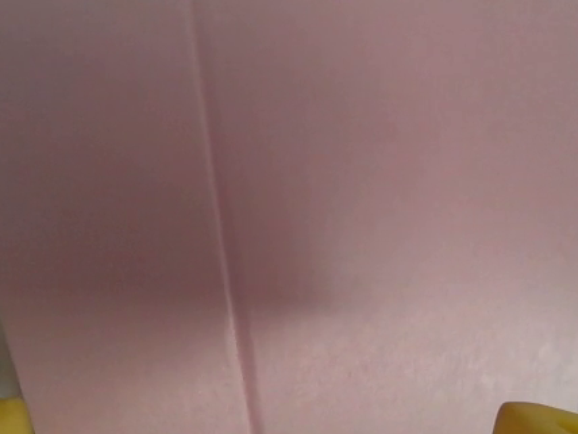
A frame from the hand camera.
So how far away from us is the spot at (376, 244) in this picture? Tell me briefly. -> Its depth is about 11.8 centimeters.
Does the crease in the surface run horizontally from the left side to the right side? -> No, it runs roughly vertically, top to bottom.
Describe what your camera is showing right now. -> A smooth, pale pink surface fills nearly the whole view, with a crease running down it from the top to the bottom. A soft shadow darkens part of the surface, and bits of yellow gripper show in the two lower corners.
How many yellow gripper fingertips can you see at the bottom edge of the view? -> Two yellow fingertips.
